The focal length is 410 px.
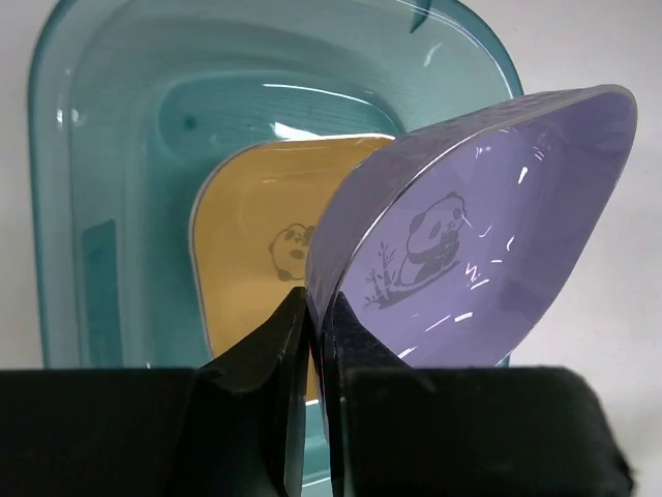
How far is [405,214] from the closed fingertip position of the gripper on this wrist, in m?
0.05

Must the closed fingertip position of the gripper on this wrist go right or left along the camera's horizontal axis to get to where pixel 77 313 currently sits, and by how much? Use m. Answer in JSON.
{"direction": "left", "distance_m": 0.108}

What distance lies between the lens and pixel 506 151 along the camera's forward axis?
0.16 m

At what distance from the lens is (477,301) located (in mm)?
209

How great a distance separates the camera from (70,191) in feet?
0.55

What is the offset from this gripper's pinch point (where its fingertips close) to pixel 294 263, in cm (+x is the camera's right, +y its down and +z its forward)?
(-1.8, -1.1, 9.2)

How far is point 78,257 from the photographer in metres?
0.18

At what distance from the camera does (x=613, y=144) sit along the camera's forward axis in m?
0.16

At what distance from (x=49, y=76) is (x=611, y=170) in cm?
23.2

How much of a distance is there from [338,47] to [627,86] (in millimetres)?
287

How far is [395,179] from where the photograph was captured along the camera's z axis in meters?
0.11

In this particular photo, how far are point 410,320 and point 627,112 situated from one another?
120 millimetres

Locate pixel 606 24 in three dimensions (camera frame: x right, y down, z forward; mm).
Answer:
(239, -201, 351)

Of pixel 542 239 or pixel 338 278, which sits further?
pixel 542 239

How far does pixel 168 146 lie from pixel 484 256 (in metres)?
0.19

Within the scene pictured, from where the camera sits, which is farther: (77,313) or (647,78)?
(647,78)

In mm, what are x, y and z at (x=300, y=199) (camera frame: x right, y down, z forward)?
(-19, -31, 229)

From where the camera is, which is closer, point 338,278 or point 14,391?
point 14,391

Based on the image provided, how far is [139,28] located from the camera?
23.1cm

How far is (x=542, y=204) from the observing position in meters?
0.19

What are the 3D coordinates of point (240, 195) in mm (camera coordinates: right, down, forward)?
(-50, -32, 216)

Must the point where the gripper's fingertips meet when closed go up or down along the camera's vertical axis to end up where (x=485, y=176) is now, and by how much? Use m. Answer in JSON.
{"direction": "up", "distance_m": 0.049}

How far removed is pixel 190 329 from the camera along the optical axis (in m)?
0.27

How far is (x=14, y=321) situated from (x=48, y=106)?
14.4cm

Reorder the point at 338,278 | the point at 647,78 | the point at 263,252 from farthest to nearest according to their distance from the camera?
1. the point at 647,78
2. the point at 263,252
3. the point at 338,278

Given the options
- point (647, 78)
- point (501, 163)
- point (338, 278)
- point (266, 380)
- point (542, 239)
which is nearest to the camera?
point (266, 380)

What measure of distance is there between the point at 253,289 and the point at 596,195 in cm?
17.8
